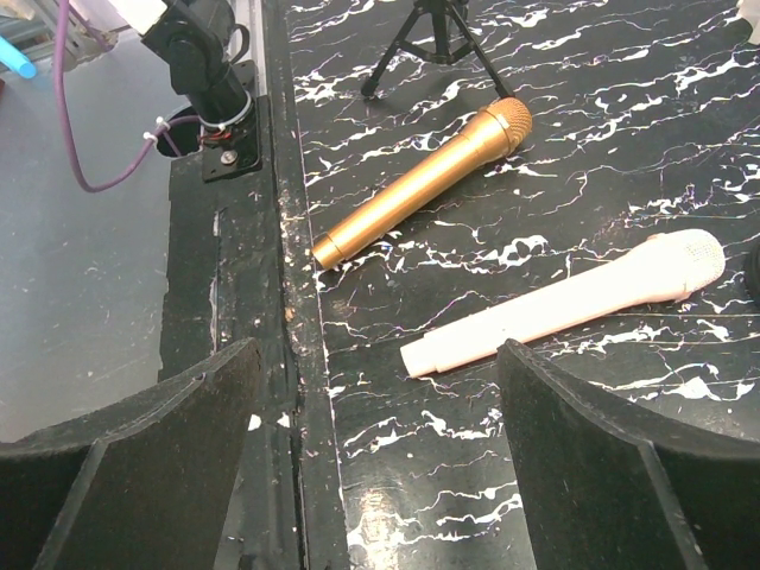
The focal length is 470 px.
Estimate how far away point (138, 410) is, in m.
0.09
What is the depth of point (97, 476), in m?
0.06
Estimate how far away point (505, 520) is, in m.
0.30
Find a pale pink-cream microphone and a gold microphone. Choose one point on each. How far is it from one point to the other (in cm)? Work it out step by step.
Pale pink-cream microphone: at (671, 266), depth ~ 31.5 cm
Gold microphone: at (502, 124), depth ~ 40.7 cm
Difference across the image ~ 15.9 cm
Depth difference = 40.7 - 31.5 = 9.2 cm
Distance = sqrt(difference across the image**2 + depth difference**2) = sqrt(15.9**2 + 9.2**2) = 18.4 cm
